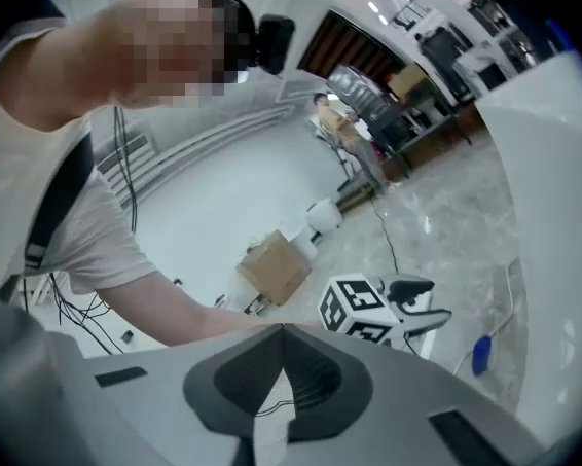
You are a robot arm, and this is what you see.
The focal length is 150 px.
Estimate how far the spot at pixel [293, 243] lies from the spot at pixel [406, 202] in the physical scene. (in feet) 4.6
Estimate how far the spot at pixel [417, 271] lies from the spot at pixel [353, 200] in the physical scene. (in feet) 7.4
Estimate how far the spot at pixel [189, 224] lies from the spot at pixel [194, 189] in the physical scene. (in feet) 2.0
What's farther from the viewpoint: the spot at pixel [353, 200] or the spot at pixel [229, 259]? spot at pixel [353, 200]
